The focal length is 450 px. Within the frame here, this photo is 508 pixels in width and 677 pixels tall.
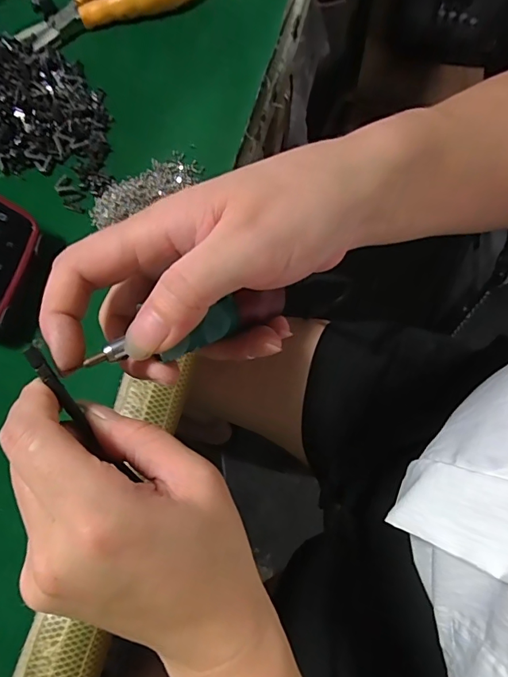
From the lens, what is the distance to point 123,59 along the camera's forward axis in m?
0.374

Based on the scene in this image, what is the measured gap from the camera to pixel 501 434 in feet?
0.693

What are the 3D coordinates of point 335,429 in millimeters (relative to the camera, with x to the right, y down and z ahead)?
(75, 89, 417)

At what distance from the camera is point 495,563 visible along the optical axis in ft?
0.637

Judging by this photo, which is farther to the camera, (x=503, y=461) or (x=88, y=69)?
(x=88, y=69)

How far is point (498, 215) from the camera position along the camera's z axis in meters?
0.288

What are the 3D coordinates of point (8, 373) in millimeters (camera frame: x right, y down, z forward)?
(-152, 24, 272)

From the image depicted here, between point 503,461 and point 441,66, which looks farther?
point 441,66

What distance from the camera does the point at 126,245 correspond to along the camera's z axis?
0.584 ft

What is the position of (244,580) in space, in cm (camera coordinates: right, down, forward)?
(-0.4, 9.9, 16.9)

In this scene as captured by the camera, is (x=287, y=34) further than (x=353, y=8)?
No

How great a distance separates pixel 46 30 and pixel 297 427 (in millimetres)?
384

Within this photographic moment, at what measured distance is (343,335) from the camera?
0.448 meters

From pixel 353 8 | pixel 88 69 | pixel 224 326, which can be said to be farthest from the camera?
pixel 353 8

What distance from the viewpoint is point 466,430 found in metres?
0.237

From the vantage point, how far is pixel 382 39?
0.862 metres

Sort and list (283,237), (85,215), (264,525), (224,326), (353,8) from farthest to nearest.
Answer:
(264,525)
(353,8)
(85,215)
(224,326)
(283,237)

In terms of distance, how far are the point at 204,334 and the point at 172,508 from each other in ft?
0.240

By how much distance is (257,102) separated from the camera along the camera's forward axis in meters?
0.345

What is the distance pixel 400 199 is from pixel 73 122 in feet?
0.812

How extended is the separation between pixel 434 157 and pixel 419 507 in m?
0.171

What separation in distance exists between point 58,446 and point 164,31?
361 mm

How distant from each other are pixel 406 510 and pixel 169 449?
0.149 metres
